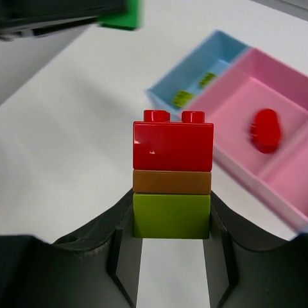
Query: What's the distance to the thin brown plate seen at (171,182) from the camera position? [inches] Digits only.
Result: 4.1
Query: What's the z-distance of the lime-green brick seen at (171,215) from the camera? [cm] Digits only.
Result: 10.6
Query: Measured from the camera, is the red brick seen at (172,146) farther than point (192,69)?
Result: No.
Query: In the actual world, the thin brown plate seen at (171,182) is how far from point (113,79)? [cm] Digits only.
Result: 48.9
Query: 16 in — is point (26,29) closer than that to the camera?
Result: Yes.
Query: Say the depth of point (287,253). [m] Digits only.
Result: 0.039
